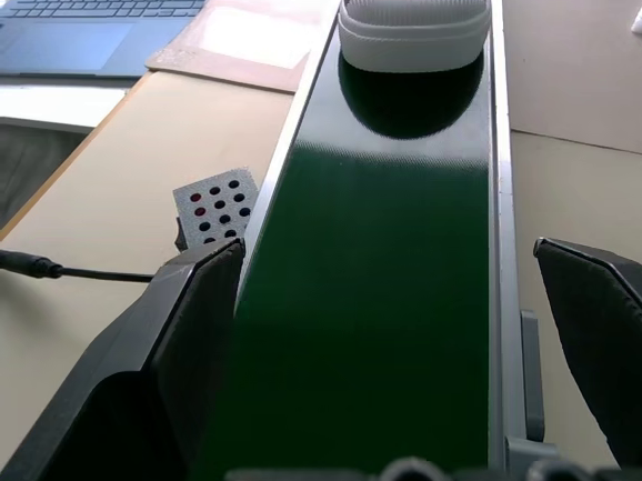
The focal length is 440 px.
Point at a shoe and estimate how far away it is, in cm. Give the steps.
Position in the image: (420, 19)
Opposite edges: (339, 17), (490, 17)
Size in the image = 490 - 339 = 151 px
Real size ≈ 6.9 cm
Distance = focal length * real size / size in the image = 440 * 6.9 / 151 = 20.1 cm
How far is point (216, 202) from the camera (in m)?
0.197
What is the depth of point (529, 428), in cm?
11.6
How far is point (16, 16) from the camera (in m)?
0.411
